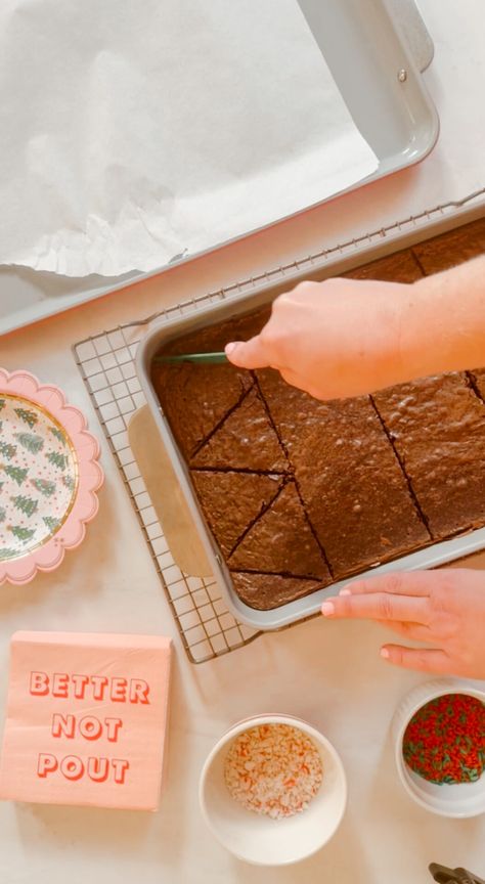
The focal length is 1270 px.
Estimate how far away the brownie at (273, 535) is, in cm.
93.5
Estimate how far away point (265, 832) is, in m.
0.96
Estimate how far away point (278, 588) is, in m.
0.93
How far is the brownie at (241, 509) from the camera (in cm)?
93.7
